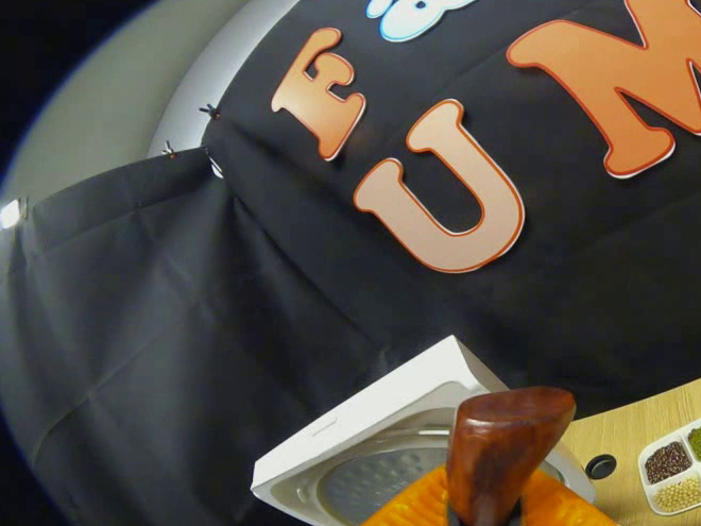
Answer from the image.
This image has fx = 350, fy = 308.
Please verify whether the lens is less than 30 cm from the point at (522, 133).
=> no
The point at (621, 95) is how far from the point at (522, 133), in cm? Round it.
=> 18 cm
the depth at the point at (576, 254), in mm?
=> 464 mm
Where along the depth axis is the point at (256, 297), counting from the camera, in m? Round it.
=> 0.83 m
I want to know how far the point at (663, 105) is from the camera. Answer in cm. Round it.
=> 28 cm
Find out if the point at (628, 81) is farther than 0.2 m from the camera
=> yes
